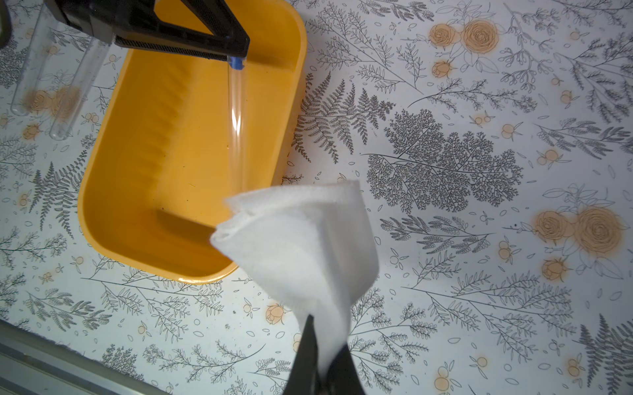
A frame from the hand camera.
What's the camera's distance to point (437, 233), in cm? 22.6
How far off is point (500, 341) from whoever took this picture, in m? 0.209
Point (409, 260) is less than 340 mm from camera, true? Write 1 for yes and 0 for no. 1
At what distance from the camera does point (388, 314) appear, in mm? 220
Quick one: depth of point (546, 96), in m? 0.235
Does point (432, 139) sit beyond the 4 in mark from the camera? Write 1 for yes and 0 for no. 1
